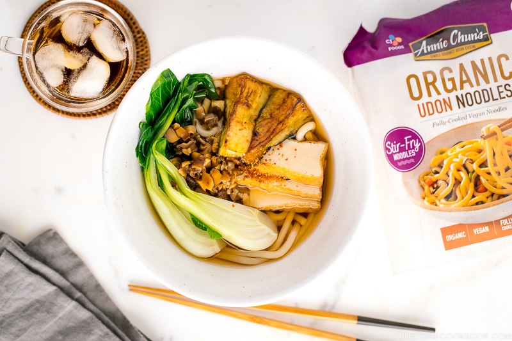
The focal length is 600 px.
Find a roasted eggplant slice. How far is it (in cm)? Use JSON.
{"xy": [241, 113], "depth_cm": 41.6}
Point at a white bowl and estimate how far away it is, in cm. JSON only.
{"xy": [335, 190], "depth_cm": 42.3}
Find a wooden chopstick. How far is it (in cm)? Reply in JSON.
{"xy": [300, 313], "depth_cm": 48.2}
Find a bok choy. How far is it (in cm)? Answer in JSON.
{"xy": [176, 188], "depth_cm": 41.5}
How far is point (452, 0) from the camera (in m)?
0.482
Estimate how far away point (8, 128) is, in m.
0.490
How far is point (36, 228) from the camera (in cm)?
49.4
